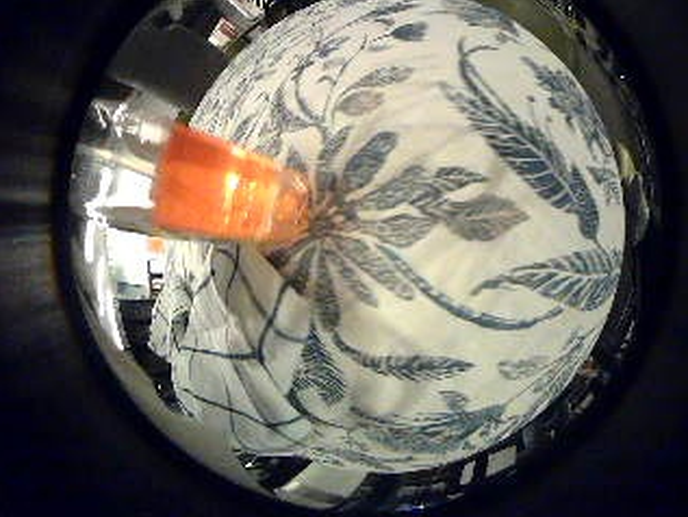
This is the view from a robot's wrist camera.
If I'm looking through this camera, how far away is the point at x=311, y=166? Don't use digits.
seventy-seven millimetres
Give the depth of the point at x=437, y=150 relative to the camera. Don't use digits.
fifty millimetres
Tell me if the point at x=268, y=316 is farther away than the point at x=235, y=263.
no
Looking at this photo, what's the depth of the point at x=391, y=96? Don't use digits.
fifty-three millimetres
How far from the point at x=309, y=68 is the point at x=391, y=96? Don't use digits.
ninety-one millimetres
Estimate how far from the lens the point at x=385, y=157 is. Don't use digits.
sixty millimetres
